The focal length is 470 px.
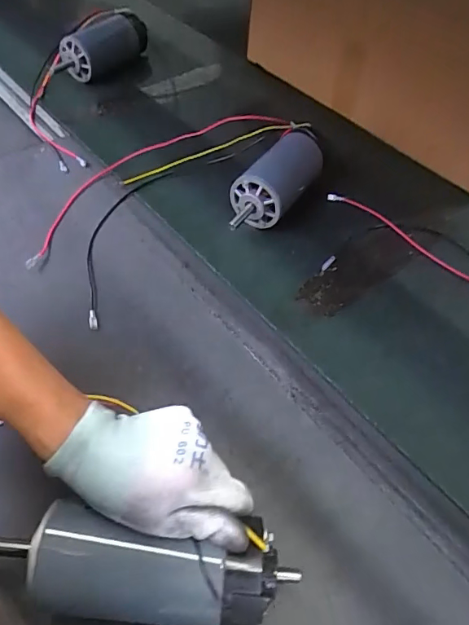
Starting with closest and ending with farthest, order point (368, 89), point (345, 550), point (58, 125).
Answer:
point (345, 550), point (58, 125), point (368, 89)

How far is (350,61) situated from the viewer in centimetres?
82.6

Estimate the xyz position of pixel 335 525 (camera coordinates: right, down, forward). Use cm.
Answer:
(8.6, 18.1, 39.8)

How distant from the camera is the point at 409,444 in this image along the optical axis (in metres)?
0.444

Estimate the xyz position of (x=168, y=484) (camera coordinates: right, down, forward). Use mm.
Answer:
(-42, 110, 298)

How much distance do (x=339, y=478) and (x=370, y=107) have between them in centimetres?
78.0

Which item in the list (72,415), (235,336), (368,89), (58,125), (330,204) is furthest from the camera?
(368,89)

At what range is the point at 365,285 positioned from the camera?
1.910 ft

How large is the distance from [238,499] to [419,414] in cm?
23.0

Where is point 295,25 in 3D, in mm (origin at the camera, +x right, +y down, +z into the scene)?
(114, -533, 865)

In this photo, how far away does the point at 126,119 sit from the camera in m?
0.801

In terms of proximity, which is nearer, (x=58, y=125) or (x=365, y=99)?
(x=58, y=125)

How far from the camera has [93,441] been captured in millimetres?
315

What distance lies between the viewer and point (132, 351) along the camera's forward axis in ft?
1.658

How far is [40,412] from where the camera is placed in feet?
1.035

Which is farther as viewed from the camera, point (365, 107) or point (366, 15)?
point (365, 107)

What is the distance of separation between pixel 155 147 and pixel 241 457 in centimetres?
48.1

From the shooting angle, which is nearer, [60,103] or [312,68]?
[60,103]

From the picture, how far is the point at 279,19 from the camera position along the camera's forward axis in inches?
33.79

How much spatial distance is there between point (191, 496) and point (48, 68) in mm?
849

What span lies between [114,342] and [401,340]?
31.9 centimetres

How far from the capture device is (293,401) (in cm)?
47.1

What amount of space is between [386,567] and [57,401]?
292 mm
